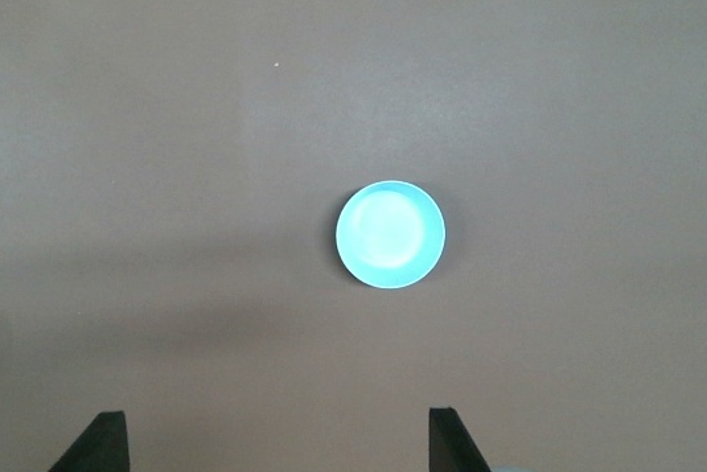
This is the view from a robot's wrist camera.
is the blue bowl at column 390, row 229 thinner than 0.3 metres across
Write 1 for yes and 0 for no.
1

